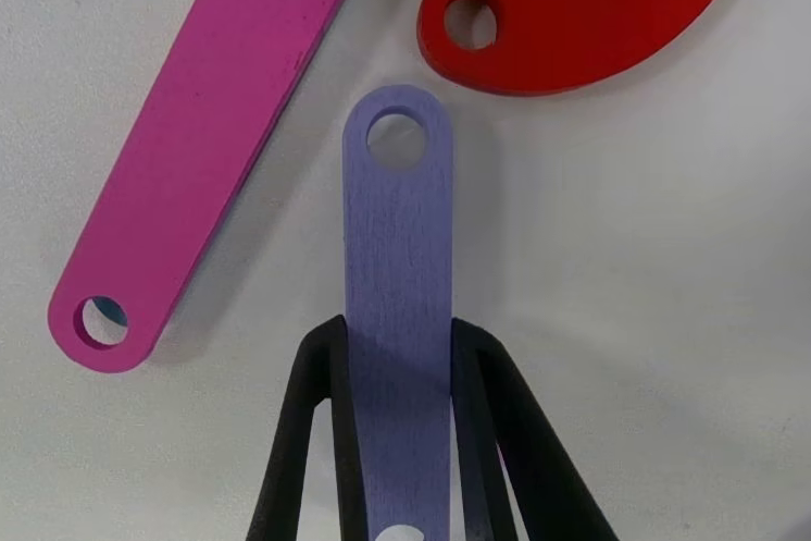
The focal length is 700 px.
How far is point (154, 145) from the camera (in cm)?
12.0
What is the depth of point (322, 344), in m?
0.116
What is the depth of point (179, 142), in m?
0.120
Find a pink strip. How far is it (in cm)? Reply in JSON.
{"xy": [259, 21], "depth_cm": 11.4}
